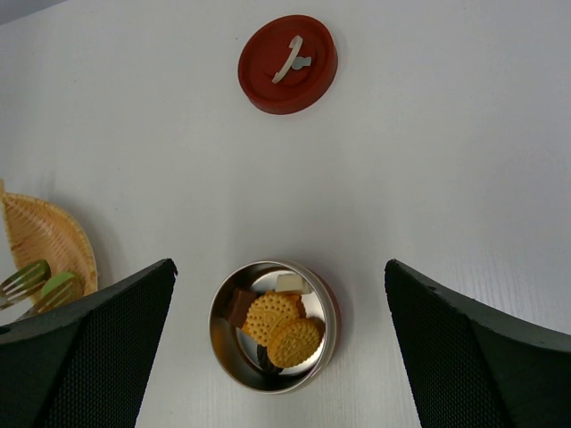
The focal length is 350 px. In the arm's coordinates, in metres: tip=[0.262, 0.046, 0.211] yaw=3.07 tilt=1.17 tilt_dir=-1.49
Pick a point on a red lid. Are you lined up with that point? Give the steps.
Red lid: at (266, 53)
Spot straight below the gripper: (350, 291)
Error right in the picture ≈ -0.079 m
Error up in the picture ≈ 0.267 m
Picture right, in the arm's axes = (cos(yaw), sin(yaw)) = (cos(3.07), sin(3.07)) = (-0.997, 0.072)
Picture up, in the arm's axes = (-sin(yaw), cos(yaw)) = (-0.072, -0.997)
Move = error right × picture right + error up × picture up = -0.079 × (-0.997, 0.072) + 0.267 × (-0.072, -0.997) = (0.060, -0.272) m
New position = tip + move = (0.262, 0.046) + (0.060, -0.272) = (0.322, -0.226) m
Distance to move = √(0.060² + (-0.272)²) = 0.279 m
Lined up (within 0.02 m)? 0.279 ≥ 0.02, so no
